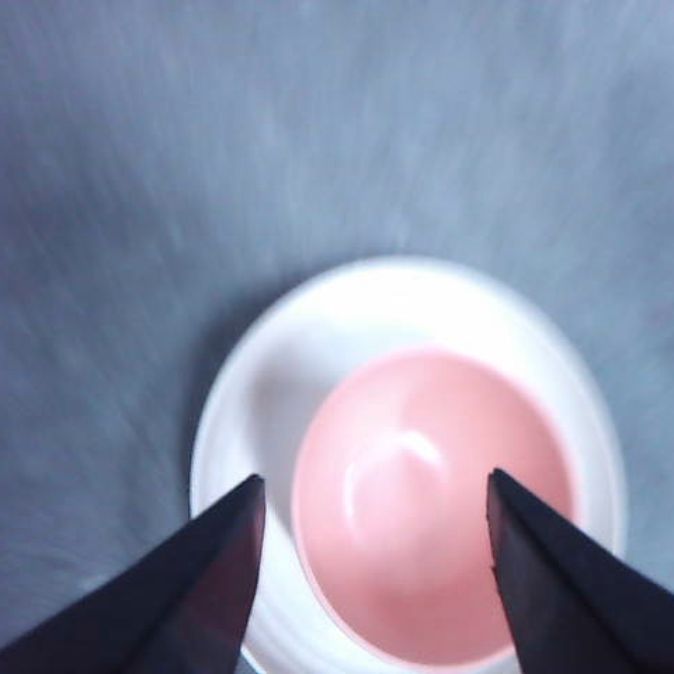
Input: Where does the bowl at (410, 521) sit relative to the end effector, in its frame, along all three axes?
a. right by 1 inch; up by 5 inches; forward by 6 inches
b. right by 1 inch; down by 5 inches; forward by 6 inches
Output: b
